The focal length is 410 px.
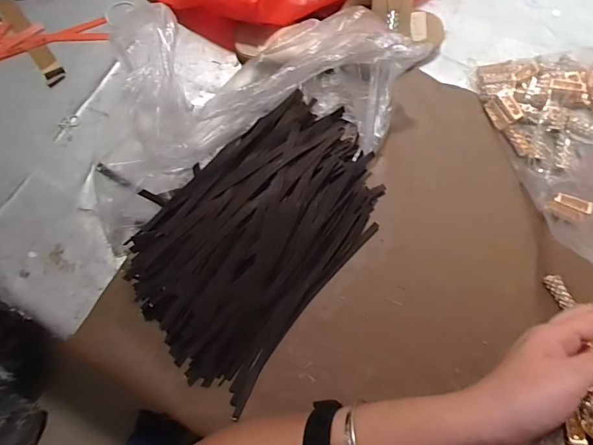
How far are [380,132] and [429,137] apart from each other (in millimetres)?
74

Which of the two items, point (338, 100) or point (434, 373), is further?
point (338, 100)

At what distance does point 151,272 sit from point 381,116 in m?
0.279

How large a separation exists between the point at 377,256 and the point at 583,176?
0.248 meters

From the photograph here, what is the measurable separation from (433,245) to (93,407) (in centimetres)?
104.3

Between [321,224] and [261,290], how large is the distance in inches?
3.38

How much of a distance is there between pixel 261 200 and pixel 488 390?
23.3 cm

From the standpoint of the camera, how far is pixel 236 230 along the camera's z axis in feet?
1.222

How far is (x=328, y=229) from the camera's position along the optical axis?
40.7 cm

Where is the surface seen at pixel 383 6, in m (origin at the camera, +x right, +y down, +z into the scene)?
(0.098, -0.243, 0.465)

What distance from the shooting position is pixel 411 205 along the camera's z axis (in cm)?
44.9

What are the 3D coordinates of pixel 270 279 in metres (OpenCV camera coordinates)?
(-0.023, 0.053, 0.379)

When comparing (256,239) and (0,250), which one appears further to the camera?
(0,250)

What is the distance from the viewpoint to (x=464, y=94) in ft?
1.584

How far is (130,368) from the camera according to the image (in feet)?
1.290

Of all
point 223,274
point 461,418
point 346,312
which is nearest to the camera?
point 461,418

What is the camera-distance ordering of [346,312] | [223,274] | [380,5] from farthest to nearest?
1. [380,5]
2. [346,312]
3. [223,274]

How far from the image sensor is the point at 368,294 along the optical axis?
41.6cm

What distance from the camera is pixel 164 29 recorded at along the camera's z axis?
0.359 meters

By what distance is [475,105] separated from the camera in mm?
478

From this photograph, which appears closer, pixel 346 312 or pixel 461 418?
pixel 461 418

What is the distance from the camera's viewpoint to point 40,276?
1.350 feet

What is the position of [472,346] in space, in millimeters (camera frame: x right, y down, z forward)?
(171, 121, 401)
